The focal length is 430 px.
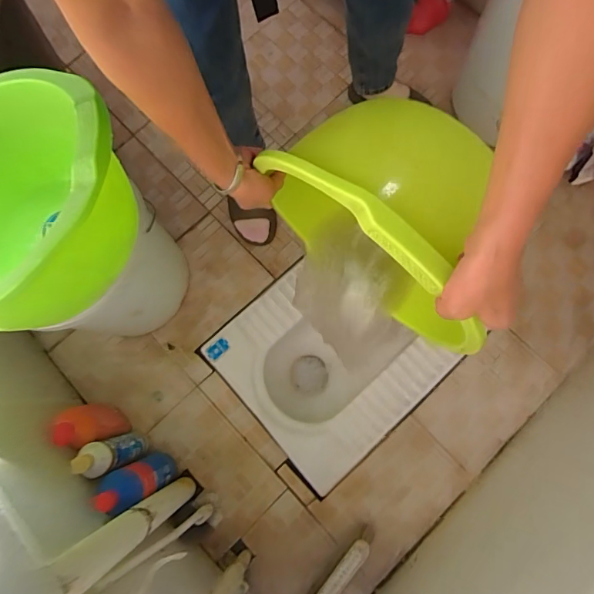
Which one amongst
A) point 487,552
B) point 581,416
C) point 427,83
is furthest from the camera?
point 427,83

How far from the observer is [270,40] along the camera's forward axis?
1148 millimetres

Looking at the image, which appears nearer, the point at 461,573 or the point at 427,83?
the point at 461,573

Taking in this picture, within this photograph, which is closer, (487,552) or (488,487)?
(487,552)

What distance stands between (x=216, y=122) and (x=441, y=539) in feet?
2.842

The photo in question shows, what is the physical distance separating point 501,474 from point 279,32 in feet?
3.988

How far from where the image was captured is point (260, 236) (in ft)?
3.396

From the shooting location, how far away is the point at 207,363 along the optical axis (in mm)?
985

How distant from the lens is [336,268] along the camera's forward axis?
30.58 inches

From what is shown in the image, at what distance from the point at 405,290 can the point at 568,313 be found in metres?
0.471

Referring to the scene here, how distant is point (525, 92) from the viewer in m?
0.308

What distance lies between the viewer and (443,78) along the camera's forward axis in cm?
112.2

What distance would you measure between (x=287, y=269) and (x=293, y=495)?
499 millimetres

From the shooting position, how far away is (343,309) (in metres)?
0.786

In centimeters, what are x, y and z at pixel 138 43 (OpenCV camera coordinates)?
(-14.2, -22.7, 37.9)

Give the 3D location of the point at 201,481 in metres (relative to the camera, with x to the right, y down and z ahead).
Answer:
(-0.207, 0.399, 0.951)

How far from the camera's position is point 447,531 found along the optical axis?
2.841ft

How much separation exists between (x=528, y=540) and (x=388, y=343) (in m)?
0.447

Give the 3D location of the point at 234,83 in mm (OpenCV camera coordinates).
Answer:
(-105, -359, 711)

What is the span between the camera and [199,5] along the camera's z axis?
0.551 m

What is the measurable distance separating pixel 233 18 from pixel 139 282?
551 mm

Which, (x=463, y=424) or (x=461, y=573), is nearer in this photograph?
(x=461, y=573)

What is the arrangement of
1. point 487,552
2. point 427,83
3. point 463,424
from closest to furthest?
point 487,552 → point 463,424 → point 427,83
